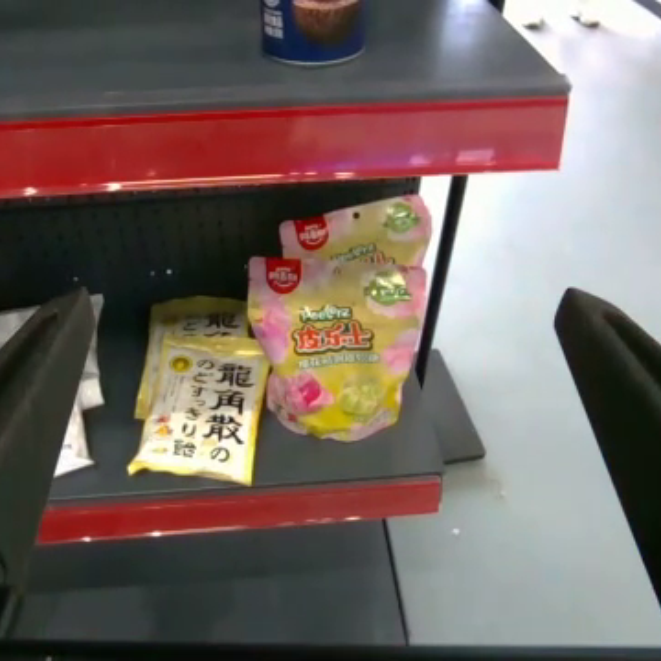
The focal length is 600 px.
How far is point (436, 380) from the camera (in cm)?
131.3
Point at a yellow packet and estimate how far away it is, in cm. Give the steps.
Pixel: (213, 368)
Endpoints: (154, 400), (259, 417)
Size in pixels = √((259 - 154)² + (417 - 400)²) = 106 px
Actual size ≈ 11.9 cm
Distance = focal length × actual size / size in pixels = 600 × 11.9 / 106 = 67.4 cm
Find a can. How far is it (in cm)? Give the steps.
Pixel: (311, 28)
Endpoints: (263, 33), (364, 33)
Size in pixels = 364 - 263 = 101 px
Actual size ≈ 6.0 cm
Distance = focal length × actual size / size in pixels = 600 × 6.0 / 101 = 35.6 cm
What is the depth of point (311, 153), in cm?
33.2
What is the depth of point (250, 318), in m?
0.604
